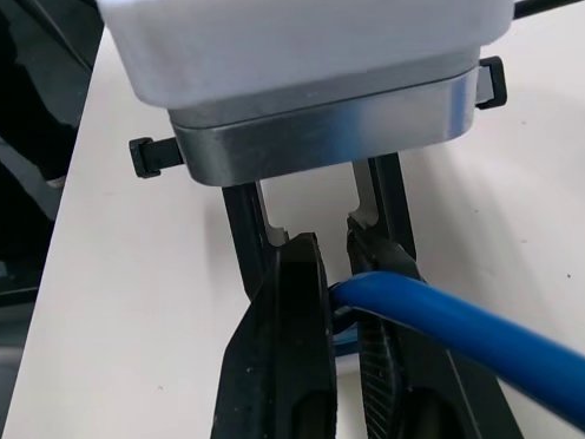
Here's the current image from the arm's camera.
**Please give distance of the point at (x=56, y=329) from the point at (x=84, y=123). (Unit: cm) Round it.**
roughly 11 cm

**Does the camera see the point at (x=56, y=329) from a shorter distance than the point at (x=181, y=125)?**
no

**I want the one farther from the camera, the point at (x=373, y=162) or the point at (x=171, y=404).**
the point at (x=171, y=404)

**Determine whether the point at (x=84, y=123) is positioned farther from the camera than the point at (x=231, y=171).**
yes

